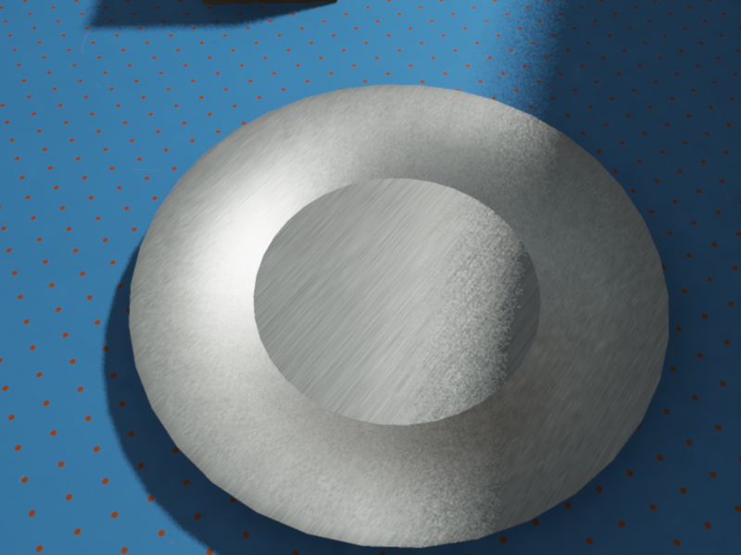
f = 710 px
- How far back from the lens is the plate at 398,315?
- 8.6 inches.
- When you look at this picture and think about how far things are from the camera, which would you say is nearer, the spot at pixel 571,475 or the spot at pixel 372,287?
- That's the spot at pixel 571,475.
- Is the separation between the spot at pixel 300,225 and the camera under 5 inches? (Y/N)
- N
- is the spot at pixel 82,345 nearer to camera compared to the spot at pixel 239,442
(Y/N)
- N
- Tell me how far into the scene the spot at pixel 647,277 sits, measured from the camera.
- Depth: 8.4 inches.
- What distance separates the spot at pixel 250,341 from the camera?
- 8.4 inches from the camera.
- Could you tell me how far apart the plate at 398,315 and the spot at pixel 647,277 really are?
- approx 3.0 inches
